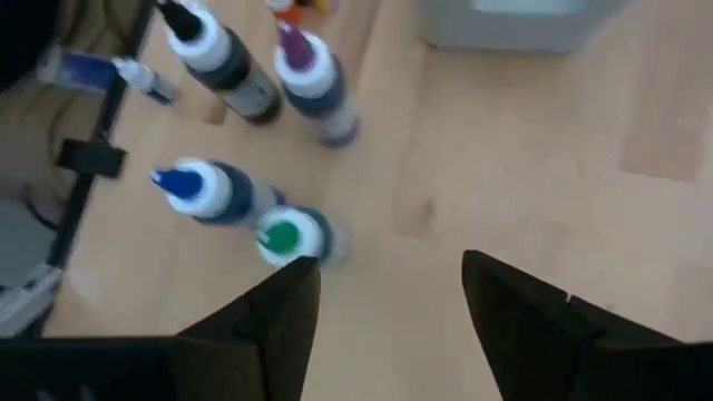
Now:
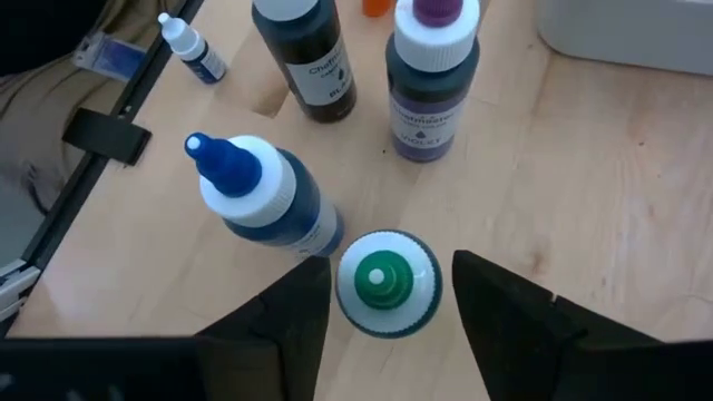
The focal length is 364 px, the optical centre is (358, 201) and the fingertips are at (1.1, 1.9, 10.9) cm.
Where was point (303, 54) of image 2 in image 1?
[227, 85]
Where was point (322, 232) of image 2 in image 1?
[260, 210]
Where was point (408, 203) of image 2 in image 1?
[330, 177]
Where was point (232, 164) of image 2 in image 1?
[182, 183]
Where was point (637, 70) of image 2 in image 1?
[497, 53]
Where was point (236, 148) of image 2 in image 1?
[183, 173]
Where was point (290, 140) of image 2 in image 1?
[235, 142]
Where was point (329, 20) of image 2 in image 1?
[240, 61]
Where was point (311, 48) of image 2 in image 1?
[232, 81]
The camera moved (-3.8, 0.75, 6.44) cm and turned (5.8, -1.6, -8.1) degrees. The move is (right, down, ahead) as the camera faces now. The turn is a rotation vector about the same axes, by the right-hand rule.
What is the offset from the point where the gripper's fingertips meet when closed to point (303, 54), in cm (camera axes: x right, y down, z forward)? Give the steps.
Match in image 1: (227, 85)
Lens distortion: small
With the camera's turn undone = (227, 85) rotated by (-5.8, 1.6, 8.1) degrees = (256, 109)
Disparity in y = 109 − 54 = 55 px
Pixels from centre = 109 − 201 = -92 px
Depth = (focal length × move down − pixels from centre × move ahead) ÷ disparity = (364 × 0.75 − (-92) × 6.44) ÷ 55 = (273 − (-592.48)) ÷ 55 = 865.48 ÷ 55 = 15.7 cm
Right of the camera = (x − centre x) × depth ÷ focal length = (303 − 358) × 15.7 ÷ 364 = -2.4 cm
Down from the camera = (y − centre y) × depth ÷ focal length = (54 − 201) × 15.7 ÷ 364 = -6.3 cm
Offset = (right, down, depth) − fingertips = (-2.4, -6.3, 15.7) − (1.1, 1.9, 10.9) = (-3.5, -8.2, 4.8) cm
Between the fingers? no
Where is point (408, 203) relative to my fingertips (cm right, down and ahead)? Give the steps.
Match in image 1: (330, 177)
Lens distortion: small
With the camera's turn undone = (330, 177) rotated by (-5.8, 1.6, 8.1) degrees = (341, 211)
Disparity in x = 341 − 408 = -67 px
Pixels from centre = 341 − 358 = -17 px
Depth = (focal length × move right − pixels from centre × move ahead) ÷ disparity = (364 × (-3.8) − (-17) × 6.44) ÷ (-67) = (-1383.2 − (-109.48)) ÷ (-67) = -1273.72 ÷ (-67) = 19.0 cm
Right of the camera = (x − centre x) × depth ÷ focal length = (408 − 358) × 19.0 ÷ 364 = 2.6 cm
Down from the camera = (y − centre y) × depth ÷ focal length = (203 − 201) × 19.0 ÷ 364 = 0.1 cm
Offset = (right, down, depth) − fingertips = (2.6, 0.1, 19.0) − (1.1, 1.9, 10.9) = (1.5, -1.8, 8.1) cm
Between the fingers? no
